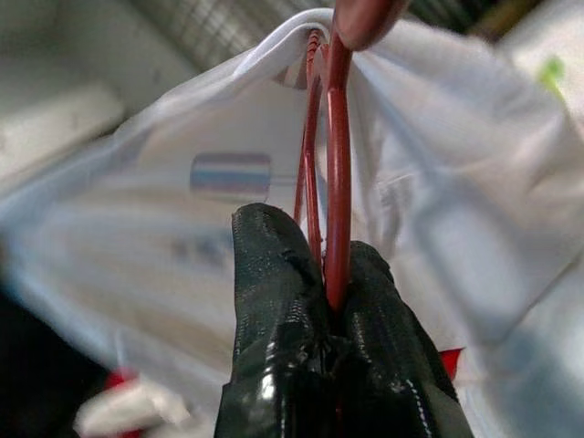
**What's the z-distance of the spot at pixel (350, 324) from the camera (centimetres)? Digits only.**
6.3

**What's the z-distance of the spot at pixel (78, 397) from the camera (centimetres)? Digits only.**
93.7

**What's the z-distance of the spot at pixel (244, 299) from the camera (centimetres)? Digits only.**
6.7

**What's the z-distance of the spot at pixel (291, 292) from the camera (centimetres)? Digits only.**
6.2

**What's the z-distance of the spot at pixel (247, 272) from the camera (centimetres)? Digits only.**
7.1

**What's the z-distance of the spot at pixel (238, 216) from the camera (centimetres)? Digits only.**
8.9

